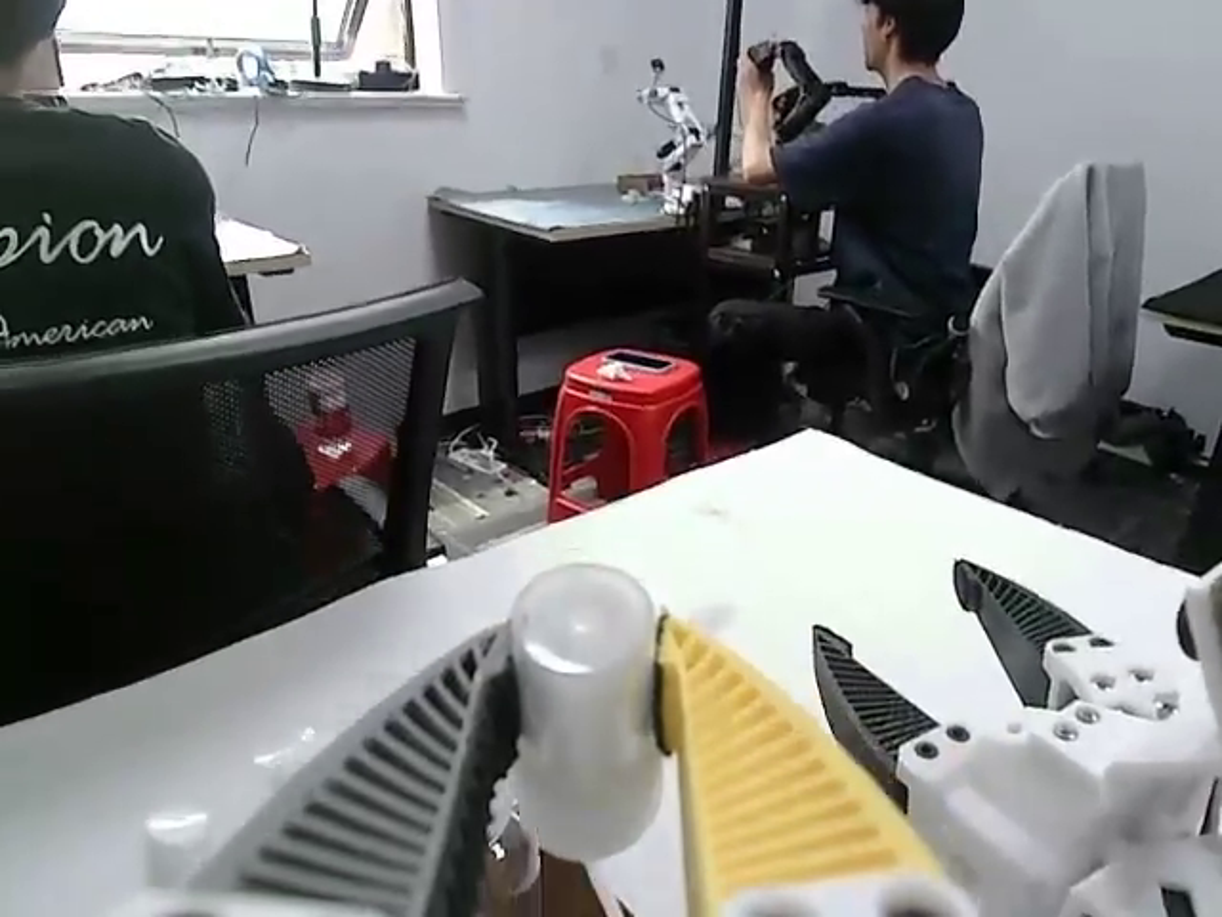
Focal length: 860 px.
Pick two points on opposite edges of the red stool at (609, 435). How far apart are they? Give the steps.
Actual size ~ 36.0 cm
Edge pixels: (552, 435), (707, 435)
Size in the image = 707 - 552 = 155 px
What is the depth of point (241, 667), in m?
0.50
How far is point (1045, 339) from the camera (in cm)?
155.4
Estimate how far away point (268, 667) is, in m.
0.50
